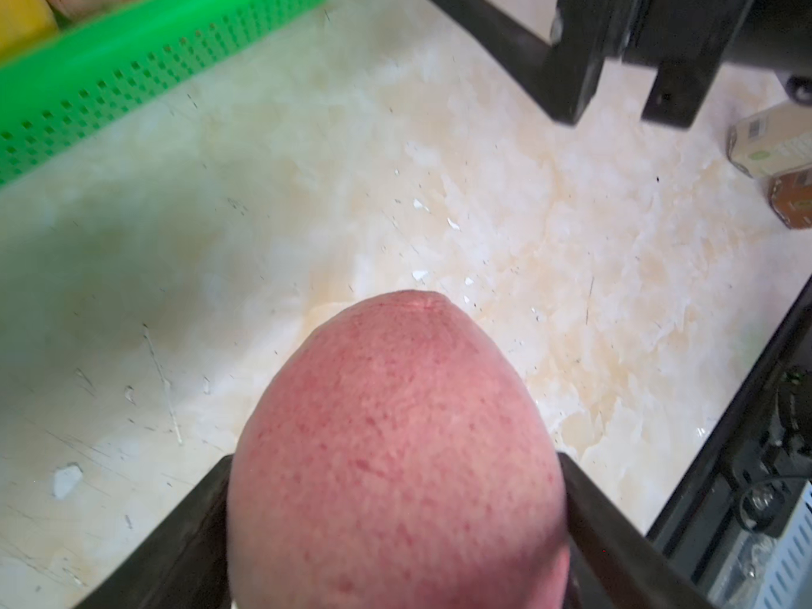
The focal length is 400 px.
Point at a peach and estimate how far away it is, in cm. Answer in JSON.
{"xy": [398, 493], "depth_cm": 6.3}
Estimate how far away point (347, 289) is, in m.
0.235
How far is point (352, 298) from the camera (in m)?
0.235
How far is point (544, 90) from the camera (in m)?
0.126
